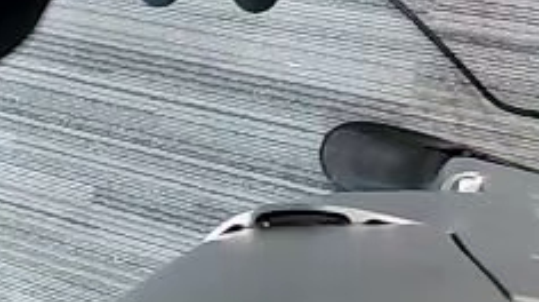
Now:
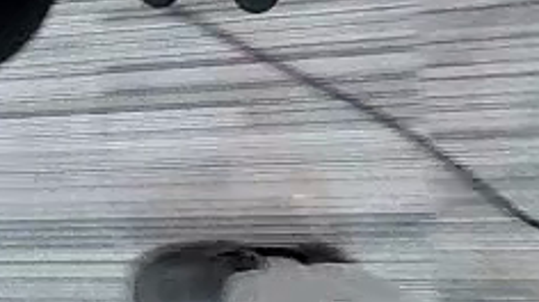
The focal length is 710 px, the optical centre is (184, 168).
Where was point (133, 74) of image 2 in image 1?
out of view
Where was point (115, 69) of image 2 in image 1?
out of view
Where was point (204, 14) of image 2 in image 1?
out of view
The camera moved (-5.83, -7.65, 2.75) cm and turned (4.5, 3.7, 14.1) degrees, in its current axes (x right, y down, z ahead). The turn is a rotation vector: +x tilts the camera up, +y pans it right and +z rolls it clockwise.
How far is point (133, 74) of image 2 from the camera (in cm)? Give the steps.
In image 1: out of view, so can't triangulate
Estimated depth ≈ 59.6 cm
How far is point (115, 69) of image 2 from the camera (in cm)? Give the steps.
In image 1: out of view, so can't triangulate
Estimated depth ≈ 60.0 cm
